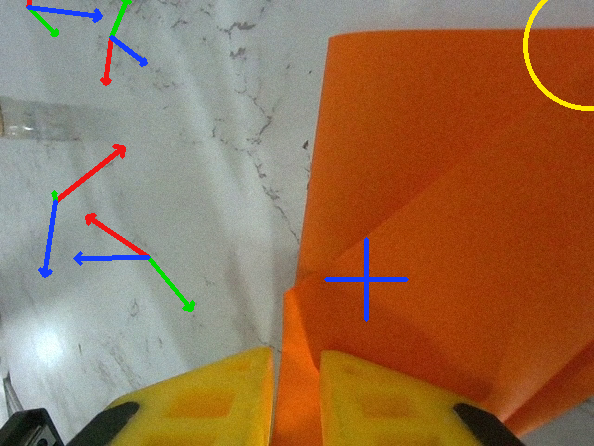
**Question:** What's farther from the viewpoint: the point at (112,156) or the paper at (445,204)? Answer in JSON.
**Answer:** {"estimate": "point at (112,156)"}

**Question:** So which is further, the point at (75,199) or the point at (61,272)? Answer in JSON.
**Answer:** {"estimate": "point at (61,272)"}

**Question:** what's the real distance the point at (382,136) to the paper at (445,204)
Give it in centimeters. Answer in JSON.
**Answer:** {"estimate_cm": 1.8}

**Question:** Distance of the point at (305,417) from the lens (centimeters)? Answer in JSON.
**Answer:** {"estimate_cm": 9.9}

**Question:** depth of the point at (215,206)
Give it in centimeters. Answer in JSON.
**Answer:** {"estimate_cm": 12.0}

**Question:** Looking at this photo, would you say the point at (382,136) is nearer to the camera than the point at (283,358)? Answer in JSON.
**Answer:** {"estimate": true}

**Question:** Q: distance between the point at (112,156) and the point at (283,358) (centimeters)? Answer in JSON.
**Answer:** {"estimate_cm": 12.9}

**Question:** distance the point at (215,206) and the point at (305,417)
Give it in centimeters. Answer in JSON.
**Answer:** {"estimate_cm": 6.8}

